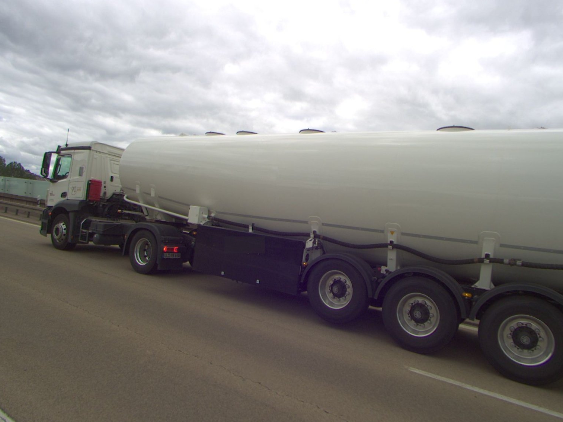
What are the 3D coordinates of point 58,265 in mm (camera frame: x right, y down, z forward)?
(-4911, 1164, 8212)

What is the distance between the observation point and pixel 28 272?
7.13 metres

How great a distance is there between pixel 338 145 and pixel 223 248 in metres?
2.91

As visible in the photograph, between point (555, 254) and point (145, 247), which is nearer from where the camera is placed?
point (555, 254)

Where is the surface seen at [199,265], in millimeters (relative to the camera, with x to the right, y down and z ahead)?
(-1973, 1263, 8868)

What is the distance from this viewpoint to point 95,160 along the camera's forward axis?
9.96m

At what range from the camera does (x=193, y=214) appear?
8485mm

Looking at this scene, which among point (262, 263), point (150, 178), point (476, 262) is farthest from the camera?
point (150, 178)

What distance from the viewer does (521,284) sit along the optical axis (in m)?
5.13

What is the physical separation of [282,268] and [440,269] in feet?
8.58

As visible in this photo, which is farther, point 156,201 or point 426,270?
point 156,201

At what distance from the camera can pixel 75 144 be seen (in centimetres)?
1068

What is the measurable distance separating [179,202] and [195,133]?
1.77m

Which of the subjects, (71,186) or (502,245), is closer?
(502,245)

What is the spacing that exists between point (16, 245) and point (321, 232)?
900cm

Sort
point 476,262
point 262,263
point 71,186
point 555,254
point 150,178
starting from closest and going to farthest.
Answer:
point 555,254, point 476,262, point 262,263, point 150,178, point 71,186

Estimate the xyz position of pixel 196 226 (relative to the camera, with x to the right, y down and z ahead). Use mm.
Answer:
(-2179, 401, 9502)

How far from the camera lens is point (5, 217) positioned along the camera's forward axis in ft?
63.8

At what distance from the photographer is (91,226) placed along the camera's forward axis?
32.5 feet

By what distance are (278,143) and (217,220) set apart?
1898 mm

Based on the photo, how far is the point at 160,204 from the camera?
30.1 ft

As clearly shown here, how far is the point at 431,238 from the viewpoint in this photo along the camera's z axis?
530 cm

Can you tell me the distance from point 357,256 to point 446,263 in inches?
56.4
